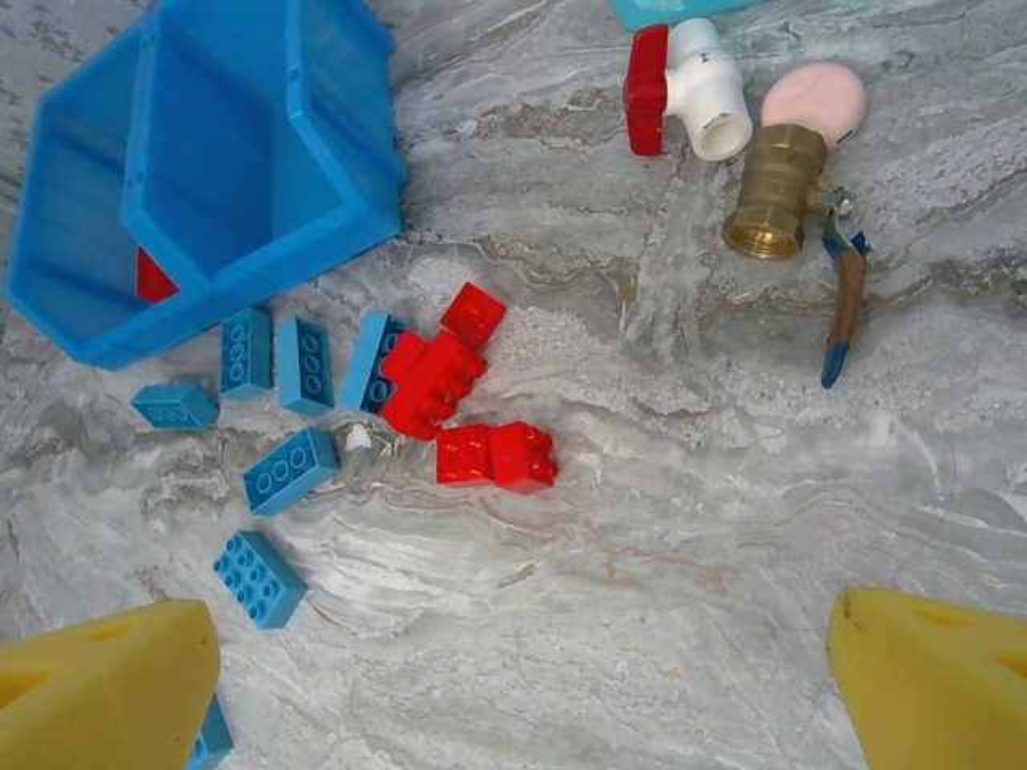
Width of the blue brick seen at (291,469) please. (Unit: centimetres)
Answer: About 3.7 centimetres.
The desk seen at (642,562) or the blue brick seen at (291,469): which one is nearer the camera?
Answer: The desk.
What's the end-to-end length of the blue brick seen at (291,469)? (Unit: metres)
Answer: About 0.072 metres.
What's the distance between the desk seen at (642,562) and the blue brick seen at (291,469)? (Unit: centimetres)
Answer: About 23.2 centimetres.
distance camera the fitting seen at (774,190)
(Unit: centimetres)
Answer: About 29.6 centimetres.
